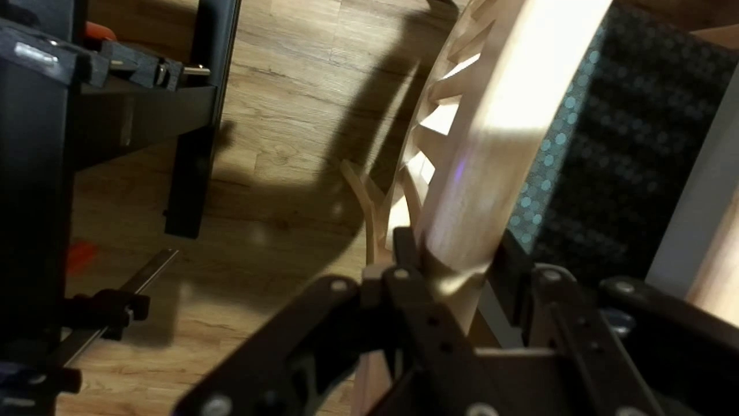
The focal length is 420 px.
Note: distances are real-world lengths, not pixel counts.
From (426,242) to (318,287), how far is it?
0.054 metres

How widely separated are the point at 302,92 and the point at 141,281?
0.660 metres

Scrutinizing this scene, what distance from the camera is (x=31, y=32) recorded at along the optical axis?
0.693 feet

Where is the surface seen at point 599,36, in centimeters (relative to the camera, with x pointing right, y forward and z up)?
(29.4, 55.0, 22.3)

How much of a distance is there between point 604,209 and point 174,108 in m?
0.664

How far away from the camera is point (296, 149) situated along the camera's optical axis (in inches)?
39.88

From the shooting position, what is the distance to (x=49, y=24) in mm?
232

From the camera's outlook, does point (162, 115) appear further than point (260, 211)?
No

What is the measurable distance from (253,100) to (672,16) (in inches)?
41.82

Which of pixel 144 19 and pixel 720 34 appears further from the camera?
pixel 144 19

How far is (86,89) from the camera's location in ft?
1.388

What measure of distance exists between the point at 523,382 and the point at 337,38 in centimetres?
97.2

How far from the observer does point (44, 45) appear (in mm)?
207

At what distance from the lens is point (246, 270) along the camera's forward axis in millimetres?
1082

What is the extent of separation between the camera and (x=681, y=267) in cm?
33.7

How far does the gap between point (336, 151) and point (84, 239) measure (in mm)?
642

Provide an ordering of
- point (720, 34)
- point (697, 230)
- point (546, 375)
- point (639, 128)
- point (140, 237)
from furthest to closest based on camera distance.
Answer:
point (140, 237)
point (720, 34)
point (639, 128)
point (697, 230)
point (546, 375)

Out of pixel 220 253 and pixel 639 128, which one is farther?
pixel 220 253

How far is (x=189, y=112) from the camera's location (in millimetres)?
750

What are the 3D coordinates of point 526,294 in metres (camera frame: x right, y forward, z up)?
(0.047, 0.130, -0.026)

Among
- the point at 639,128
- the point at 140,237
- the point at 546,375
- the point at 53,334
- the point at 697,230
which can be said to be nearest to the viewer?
the point at 546,375

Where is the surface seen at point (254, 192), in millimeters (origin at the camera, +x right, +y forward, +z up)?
(-288, 1030, 40)

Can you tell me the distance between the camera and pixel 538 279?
0.124 metres
